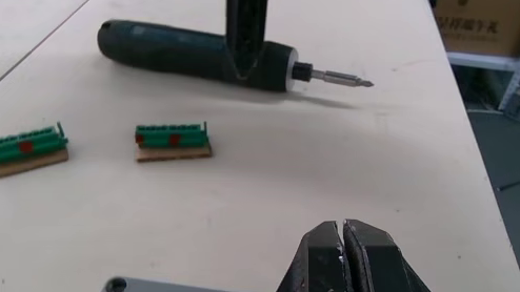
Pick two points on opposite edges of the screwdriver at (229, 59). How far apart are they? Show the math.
Actual size ~ 23.6 cm
Opposite edges: (98, 37), (371, 83)
Size in pixels = sqrt((371 - 98)**2 + (83 - 37)**2) = 277 px
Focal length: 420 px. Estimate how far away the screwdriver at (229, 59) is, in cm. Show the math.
Distance from the camera = focal length * actual size / size in pixels = 420 * 23.6 / 277 = 35.8 cm
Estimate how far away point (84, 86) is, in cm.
33.8
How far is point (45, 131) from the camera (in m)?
0.28
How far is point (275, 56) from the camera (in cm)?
33.4
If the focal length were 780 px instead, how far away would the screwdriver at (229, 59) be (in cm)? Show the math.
Distance from the camera = focal length * actual size / size in pixels = 780 * 23.6 / 277 = 66.5 cm
